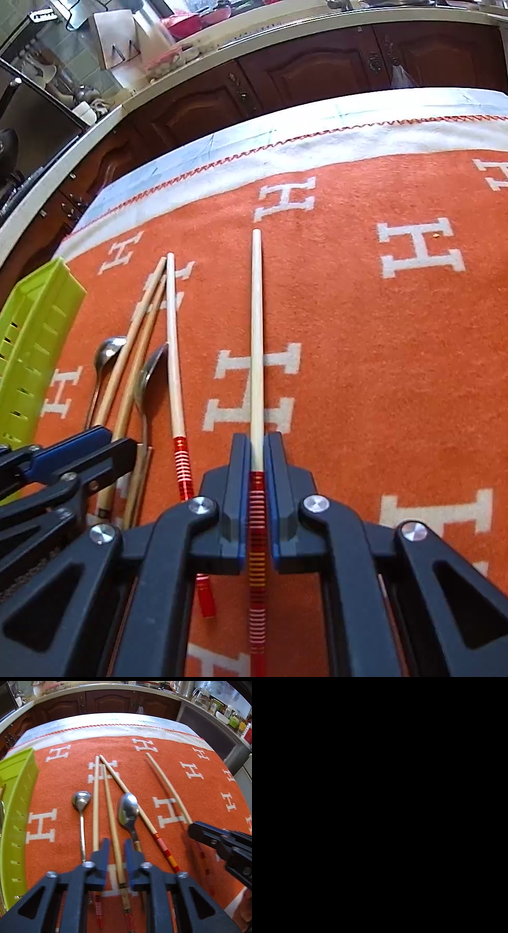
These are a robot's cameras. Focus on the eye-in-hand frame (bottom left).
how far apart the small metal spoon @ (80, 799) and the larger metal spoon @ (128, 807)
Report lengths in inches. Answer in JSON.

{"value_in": 2.3}

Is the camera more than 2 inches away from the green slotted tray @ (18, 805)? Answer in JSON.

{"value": true}

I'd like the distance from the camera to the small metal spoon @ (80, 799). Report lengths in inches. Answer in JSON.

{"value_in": 5.5}

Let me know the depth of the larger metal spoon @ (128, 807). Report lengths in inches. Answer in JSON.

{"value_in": 5.4}

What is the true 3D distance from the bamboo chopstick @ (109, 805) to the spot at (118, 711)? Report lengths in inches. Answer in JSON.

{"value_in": 33.8}

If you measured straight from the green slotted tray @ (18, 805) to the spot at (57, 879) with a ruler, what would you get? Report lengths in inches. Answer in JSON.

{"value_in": 4.2}

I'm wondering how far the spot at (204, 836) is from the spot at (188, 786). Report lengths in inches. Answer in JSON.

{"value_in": 4.0}

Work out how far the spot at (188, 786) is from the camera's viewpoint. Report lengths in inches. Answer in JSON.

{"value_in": 7.2}

